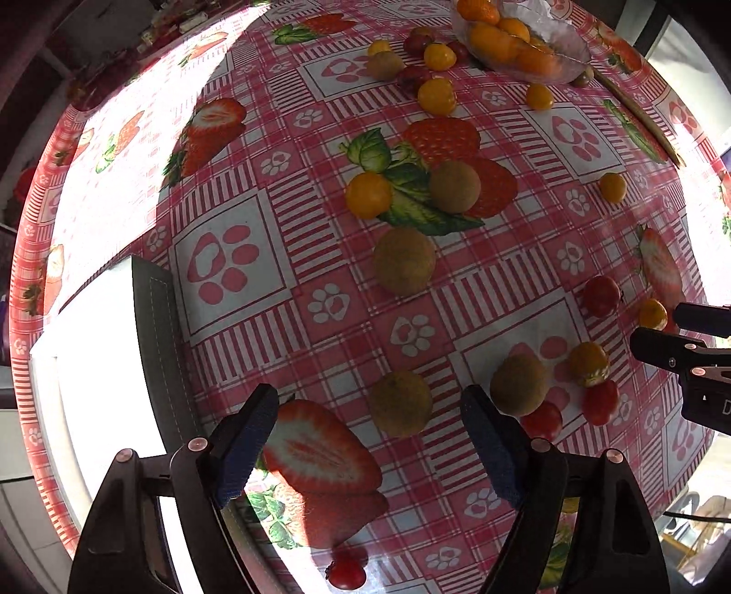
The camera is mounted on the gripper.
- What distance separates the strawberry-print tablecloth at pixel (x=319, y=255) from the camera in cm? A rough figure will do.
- Around 13 cm.
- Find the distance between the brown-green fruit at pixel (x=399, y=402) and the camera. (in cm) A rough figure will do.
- About 10 cm from the camera.
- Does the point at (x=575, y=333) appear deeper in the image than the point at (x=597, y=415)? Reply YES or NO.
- YES
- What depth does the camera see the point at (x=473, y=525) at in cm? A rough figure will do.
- That's 11 cm.
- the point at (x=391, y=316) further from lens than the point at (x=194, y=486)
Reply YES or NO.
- YES
